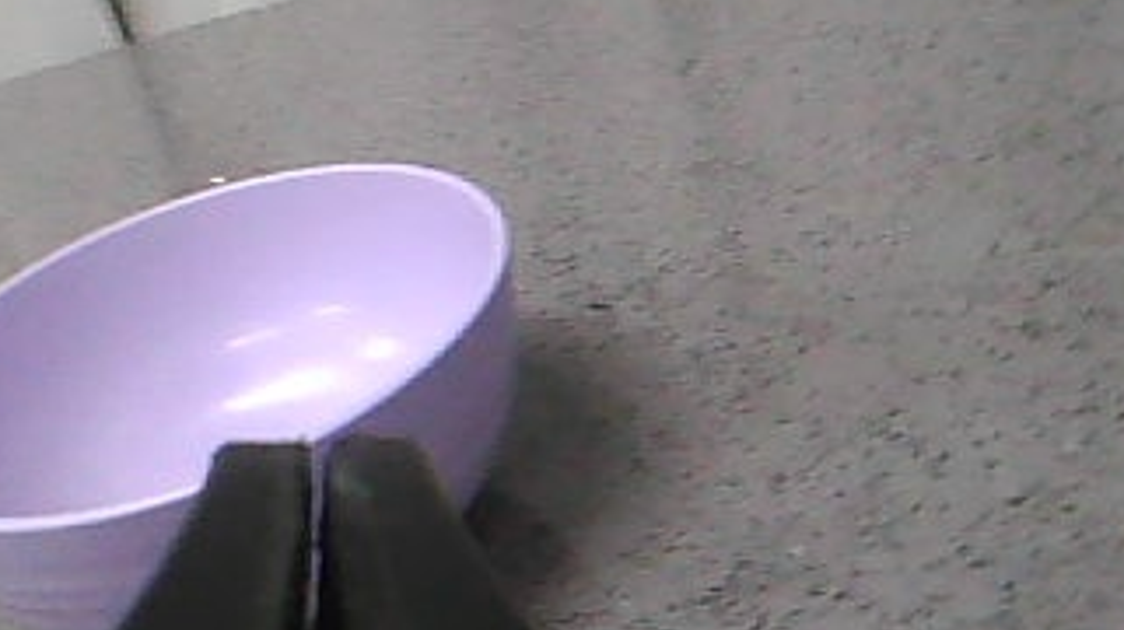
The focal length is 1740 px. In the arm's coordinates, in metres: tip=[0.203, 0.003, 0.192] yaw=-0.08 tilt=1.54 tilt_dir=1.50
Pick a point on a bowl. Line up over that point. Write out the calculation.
Bowl: pixel (316, 302)
Spot straight below the gripper: below the image
Error right in the image ≈ -0.033 m
Error up in the image ≈ 0.248 m
Image right, in the arm's axes = (cos(yaw), sin(yaw)) = (cos(-0.08), sin(-0.08)) = (0.997, -0.080)
Image up, in the arm's axes = (-sin(yaw), cos(yaw)) = (0.080, 0.997)
Move = error right × image right + error up × image up = -0.033 × (0.997, -0.080) + 0.248 × (0.080, 0.997) = (-0.013, 0.250) m
New position = tip + move = (0.203, 0.003) + (-0.013, 0.250) = (0.190, 0.253) m
Distance to move = √((-0.013)² + 0.250²) = 0.250 m
Already lined up (within 0.02 m)? 0.250 ≥ 0.02, so no
